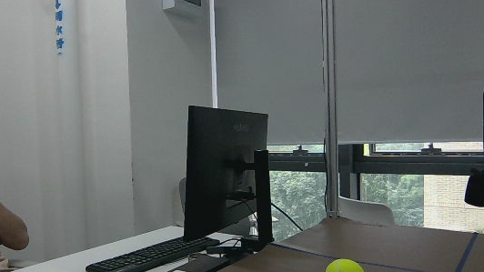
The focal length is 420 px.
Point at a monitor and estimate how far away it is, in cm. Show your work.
Location: (226, 157)
Edge pixels: (228, 225), (232, 110)
Span in pixels = sqrt((232 - 228)^2 + (225 - 110)^2) = 115 px
Physical span: about 31.0 cm
Depth = focal length * physical span / span in pixels = 420 * 31.0 / 115 = 113.2 cm
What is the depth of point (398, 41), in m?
2.360
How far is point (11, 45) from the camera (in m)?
2.444
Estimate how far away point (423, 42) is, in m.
2.293
